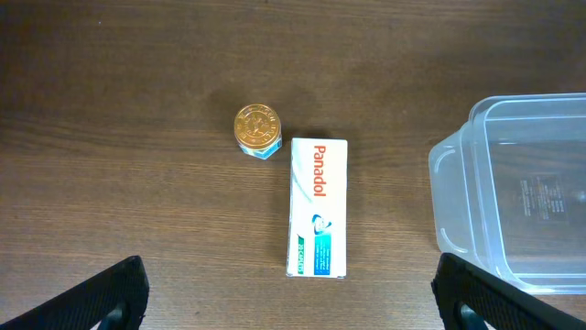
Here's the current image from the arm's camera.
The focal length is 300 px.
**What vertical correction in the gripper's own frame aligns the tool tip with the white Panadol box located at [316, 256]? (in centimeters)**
10.7 cm down

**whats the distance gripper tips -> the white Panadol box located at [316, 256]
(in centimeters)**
About 16.3 cm

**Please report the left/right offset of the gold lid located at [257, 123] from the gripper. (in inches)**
1.2 in left

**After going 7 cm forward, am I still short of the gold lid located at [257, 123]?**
Yes

